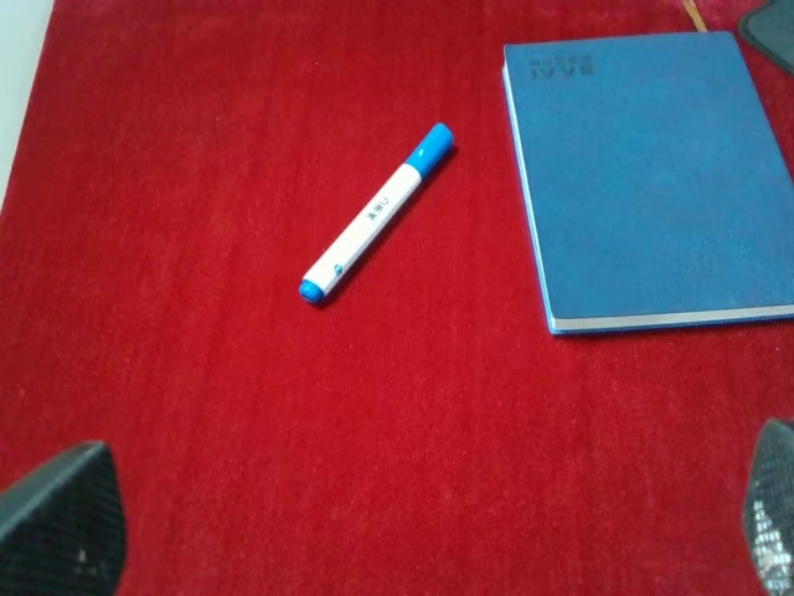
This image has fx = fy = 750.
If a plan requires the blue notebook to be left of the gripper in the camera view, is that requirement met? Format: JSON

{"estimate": "no"}

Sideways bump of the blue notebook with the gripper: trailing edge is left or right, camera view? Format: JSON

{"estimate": "left"}

